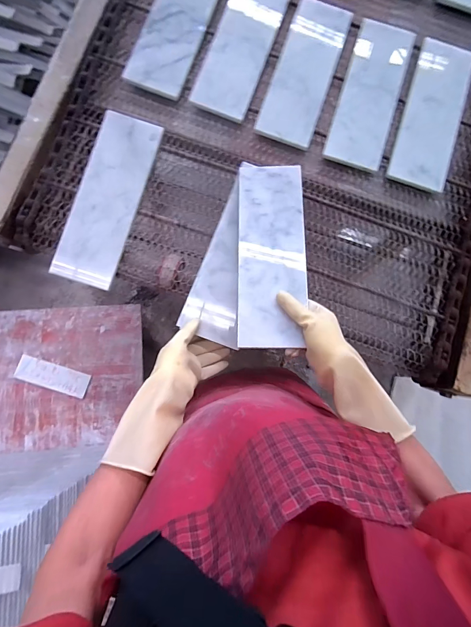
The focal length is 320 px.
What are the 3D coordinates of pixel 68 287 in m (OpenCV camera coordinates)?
(-0.691, -0.109, 1.343)

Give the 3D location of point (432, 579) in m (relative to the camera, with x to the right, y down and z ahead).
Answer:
(0.096, 0.130, 0.158)

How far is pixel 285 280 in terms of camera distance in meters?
0.494

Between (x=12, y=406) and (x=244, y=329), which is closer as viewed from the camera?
(x=244, y=329)

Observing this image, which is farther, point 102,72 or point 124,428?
point 102,72

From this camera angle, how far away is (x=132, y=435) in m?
0.399

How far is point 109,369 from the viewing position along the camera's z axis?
1103 mm

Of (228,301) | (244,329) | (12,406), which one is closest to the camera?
(244,329)

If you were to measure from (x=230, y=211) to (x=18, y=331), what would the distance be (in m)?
0.941

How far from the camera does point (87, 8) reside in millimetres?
626

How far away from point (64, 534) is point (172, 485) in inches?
5.58

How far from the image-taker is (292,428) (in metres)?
0.249

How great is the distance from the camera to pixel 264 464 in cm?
22.0

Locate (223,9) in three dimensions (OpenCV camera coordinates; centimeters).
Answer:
(-2.4, -61.3, 65.2)

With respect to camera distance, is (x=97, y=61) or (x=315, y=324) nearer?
(x=315, y=324)

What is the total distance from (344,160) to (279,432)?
543mm

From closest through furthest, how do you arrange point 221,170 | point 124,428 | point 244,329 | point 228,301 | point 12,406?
1. point 124,428
2. point 244,329
3. point 228,301
4. point 221,170
5. point 12,406

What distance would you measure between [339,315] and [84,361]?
2.907 ft

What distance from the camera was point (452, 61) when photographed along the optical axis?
66.8 cm

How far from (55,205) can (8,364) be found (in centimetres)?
75.0

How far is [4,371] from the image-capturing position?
1.080 m

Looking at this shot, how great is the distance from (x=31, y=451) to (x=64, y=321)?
1.410ft

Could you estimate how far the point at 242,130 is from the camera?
61.8 cm
